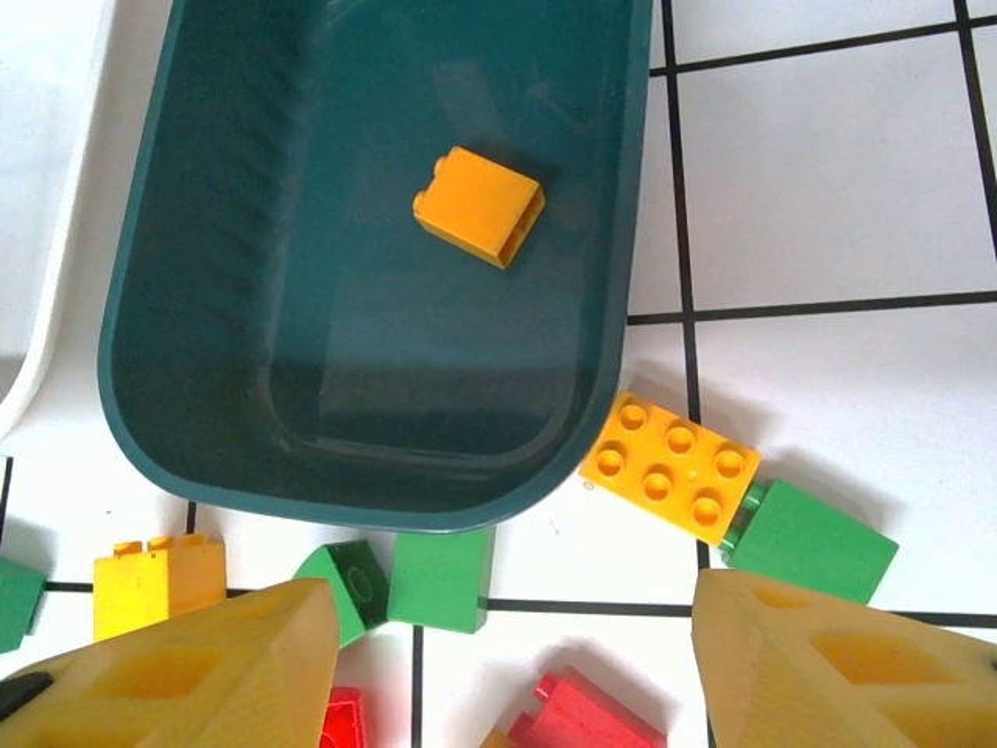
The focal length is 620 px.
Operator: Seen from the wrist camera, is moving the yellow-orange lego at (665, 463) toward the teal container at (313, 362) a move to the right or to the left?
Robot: left
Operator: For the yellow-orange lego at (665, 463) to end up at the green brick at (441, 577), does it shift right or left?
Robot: left
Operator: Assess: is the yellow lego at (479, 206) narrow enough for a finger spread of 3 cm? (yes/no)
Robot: no
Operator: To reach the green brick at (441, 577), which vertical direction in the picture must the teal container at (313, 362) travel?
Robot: down
